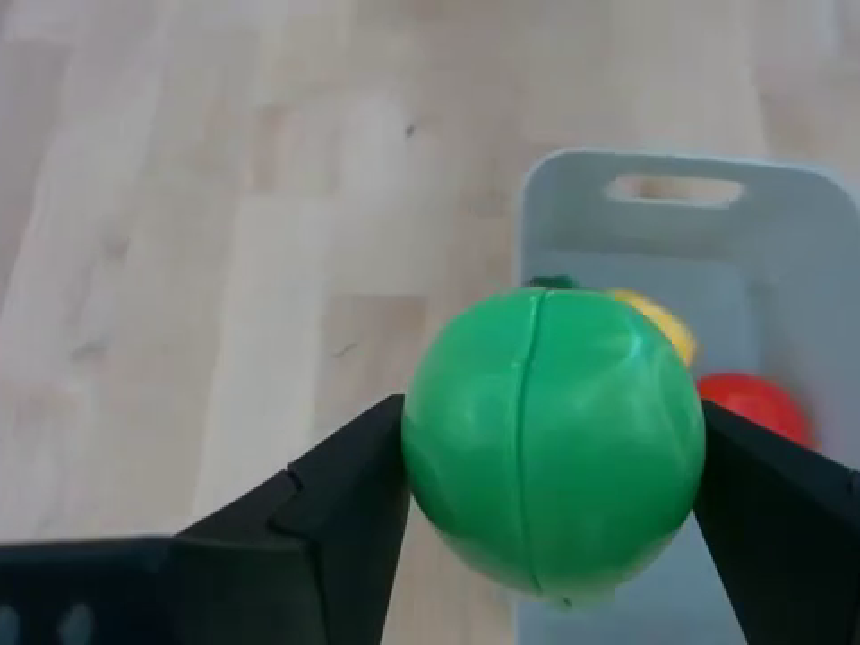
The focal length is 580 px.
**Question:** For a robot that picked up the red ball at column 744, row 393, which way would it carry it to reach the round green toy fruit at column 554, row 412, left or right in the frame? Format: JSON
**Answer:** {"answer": "left"}

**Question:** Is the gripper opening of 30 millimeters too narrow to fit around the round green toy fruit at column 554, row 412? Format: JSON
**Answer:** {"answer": true}

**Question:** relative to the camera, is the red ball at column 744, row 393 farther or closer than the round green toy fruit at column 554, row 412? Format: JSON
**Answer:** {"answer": "farther"}

